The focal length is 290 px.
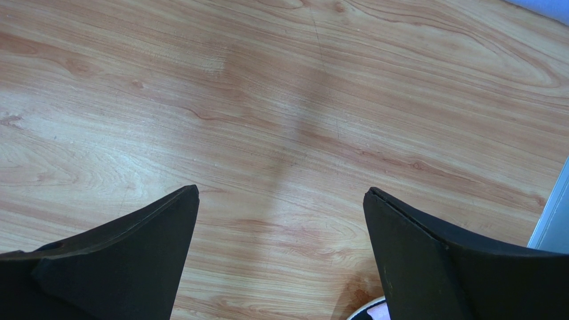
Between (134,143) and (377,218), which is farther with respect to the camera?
(134,143)

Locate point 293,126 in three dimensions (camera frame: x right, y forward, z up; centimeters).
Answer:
(1.2, 25.9, 3.0)

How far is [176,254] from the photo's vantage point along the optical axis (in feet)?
0.393

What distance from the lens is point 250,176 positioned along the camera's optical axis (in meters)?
0.265

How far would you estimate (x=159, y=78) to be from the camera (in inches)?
9.58

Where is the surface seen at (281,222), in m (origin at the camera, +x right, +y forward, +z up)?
(0.000, 0.275, -0.060)

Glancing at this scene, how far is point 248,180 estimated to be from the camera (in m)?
0.265

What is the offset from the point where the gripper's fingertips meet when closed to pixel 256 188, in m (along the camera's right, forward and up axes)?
(-0.022, 0.118, -0.010)

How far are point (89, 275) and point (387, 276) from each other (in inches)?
4.07

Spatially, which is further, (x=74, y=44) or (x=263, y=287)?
(x=263, y=287)

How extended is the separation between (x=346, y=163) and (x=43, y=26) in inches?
11.01

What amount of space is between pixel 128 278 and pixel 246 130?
7.23 inches

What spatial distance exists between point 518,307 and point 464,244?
0.019 meters

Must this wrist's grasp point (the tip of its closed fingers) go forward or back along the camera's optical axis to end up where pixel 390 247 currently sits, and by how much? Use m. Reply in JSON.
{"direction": "back", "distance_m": 0.038}

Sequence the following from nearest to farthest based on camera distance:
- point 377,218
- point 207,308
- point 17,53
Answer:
point 377,218 < point 17,53 < point 207,308

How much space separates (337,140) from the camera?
264 mm

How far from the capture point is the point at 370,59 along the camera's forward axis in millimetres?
252

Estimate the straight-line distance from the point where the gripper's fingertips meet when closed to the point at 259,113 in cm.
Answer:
12.1

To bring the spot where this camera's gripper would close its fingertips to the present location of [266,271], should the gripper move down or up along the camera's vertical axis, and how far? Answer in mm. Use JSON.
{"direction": "down", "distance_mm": 95}

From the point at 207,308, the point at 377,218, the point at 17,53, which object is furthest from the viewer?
the point at 207,308

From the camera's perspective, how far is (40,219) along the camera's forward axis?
259mm

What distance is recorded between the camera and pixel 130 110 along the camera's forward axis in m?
0.247

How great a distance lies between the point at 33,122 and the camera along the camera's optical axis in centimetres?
24.3

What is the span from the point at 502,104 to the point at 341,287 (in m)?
0.237

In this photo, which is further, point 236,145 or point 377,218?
point 236,145

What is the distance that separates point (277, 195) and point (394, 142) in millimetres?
120

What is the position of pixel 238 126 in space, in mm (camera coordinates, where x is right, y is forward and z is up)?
(-38, 255, 29)
